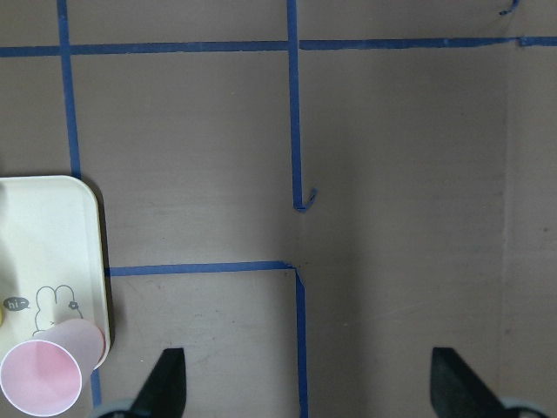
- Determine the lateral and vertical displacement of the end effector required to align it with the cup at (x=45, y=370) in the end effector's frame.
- 266 millimetres left, then 144 millimetres down.
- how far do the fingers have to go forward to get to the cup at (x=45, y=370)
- 254 millimetres.
